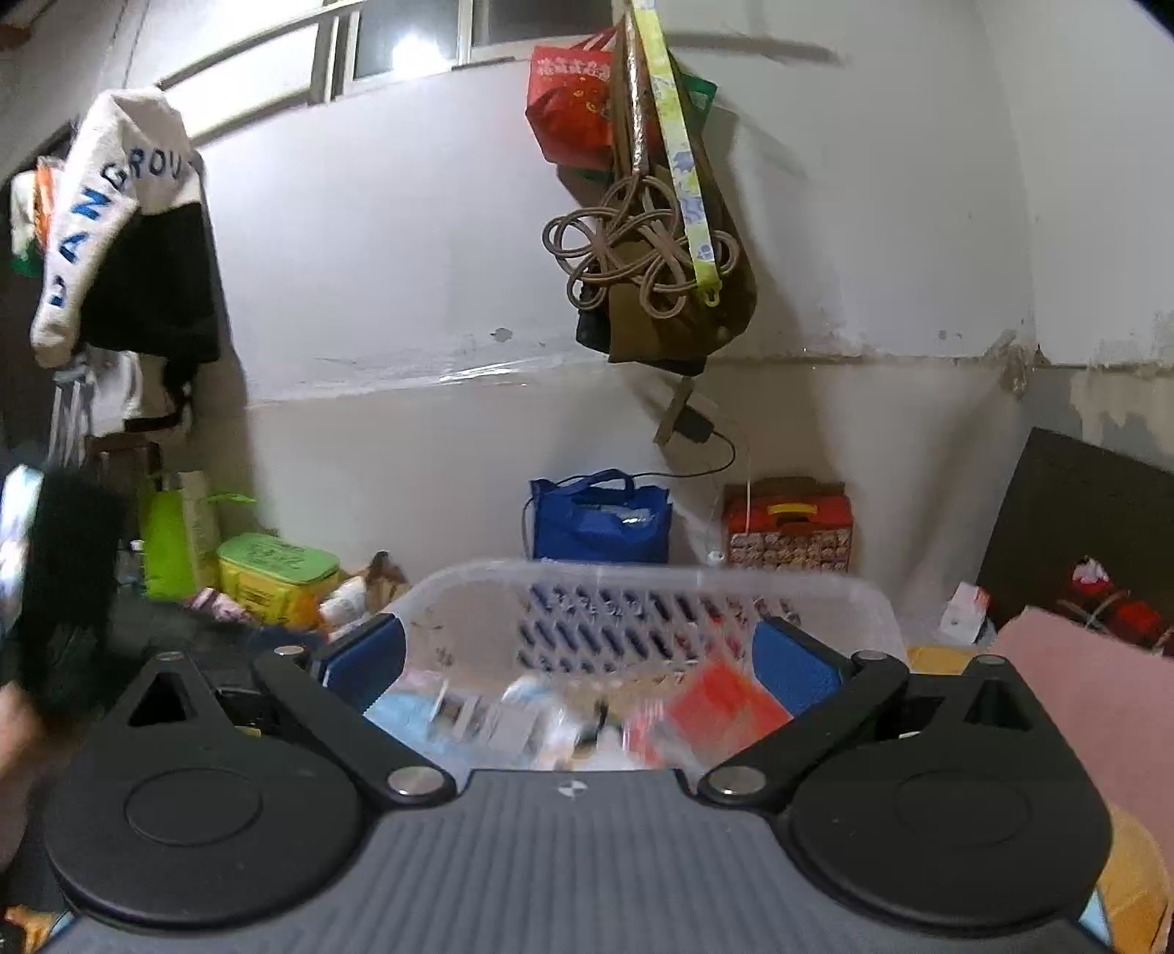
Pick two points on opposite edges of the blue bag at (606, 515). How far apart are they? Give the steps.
Actual span ≈ 24.0 cm
Opposite edges: (535, 514), (671, 517)
Span in the image = sqrt((671 - 535)^2 + (517 - 514)^2) = 136 px
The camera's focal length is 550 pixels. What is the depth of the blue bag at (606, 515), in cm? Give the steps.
Distance = focal length * actual span / span in the image = 550 * 24.0 / 136 = 97.1 cm
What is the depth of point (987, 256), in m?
0.856
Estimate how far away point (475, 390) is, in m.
1.033
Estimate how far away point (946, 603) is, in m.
1.045
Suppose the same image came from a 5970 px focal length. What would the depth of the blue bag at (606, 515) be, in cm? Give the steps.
Distance = focal length * actual span / span in the image = 5970 * 24.0 / 136 = 1053.5 cm
